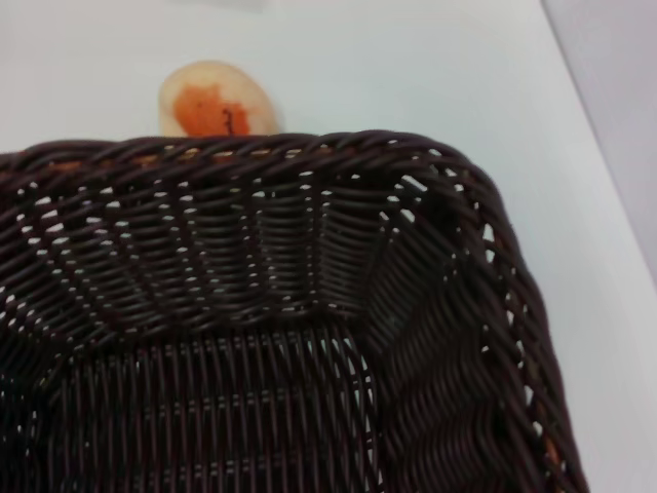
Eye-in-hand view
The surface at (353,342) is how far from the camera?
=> 30.9 cm
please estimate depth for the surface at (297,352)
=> 30.6 cm
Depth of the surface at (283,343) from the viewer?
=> 30.7 cm
